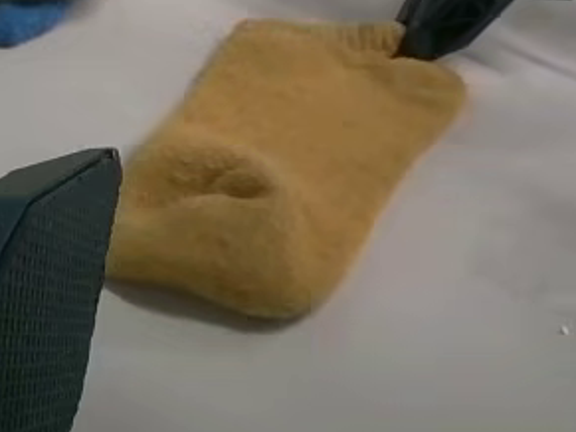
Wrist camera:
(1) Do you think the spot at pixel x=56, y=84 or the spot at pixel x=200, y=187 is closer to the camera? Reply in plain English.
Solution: Looks like the spot at pixel x=200, y=187.
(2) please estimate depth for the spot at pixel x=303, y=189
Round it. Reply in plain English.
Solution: 23cm.
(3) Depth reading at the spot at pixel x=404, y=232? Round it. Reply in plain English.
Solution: Somewhere near 23cm.
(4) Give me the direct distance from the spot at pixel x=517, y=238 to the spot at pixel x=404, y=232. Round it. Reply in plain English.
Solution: Best guess: 4cm.
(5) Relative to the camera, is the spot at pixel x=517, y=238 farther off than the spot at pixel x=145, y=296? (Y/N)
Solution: Y
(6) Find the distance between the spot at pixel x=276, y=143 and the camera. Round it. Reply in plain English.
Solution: About 25cm from the camera.
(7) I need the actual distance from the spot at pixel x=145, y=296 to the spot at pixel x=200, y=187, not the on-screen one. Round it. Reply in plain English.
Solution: roughly 4cm
